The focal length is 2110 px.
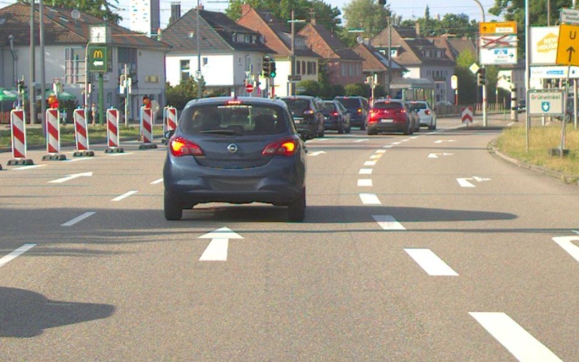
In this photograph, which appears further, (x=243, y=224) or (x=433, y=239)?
(x=243, y=224)

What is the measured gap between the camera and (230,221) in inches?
964

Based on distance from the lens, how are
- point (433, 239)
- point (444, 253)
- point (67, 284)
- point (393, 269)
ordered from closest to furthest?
point (67, 284), point (393, 269), point (444, 253), point (433, 239)

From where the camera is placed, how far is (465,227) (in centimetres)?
2390

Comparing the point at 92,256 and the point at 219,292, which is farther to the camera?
the point at 92,256

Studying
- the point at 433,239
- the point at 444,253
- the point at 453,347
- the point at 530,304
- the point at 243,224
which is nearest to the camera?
the point at 453,347

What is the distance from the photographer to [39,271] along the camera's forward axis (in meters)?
17.7

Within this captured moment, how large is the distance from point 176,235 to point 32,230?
1638 millimetres

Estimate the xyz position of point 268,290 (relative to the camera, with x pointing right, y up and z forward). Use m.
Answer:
(-0.16, -0.83, 16.26)

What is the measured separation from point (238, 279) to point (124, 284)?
3.28ft

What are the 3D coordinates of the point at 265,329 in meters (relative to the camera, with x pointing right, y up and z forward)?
(-0.16, -0.94, 13.61)

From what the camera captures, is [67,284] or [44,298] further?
[67,284]

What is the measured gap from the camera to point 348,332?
44.5 feet

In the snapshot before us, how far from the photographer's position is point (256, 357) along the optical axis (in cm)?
1213

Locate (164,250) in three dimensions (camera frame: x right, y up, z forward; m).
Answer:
(-1.19, -0.66, 20.08)

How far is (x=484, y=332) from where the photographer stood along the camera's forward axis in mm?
13533

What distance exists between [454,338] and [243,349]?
1.45 m

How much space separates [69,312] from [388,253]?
5707 mm

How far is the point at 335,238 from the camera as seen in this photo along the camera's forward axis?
71.9ft

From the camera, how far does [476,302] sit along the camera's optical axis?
49.9ft

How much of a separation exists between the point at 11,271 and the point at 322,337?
5222 mm

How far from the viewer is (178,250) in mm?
20017

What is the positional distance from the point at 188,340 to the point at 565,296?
3.92m
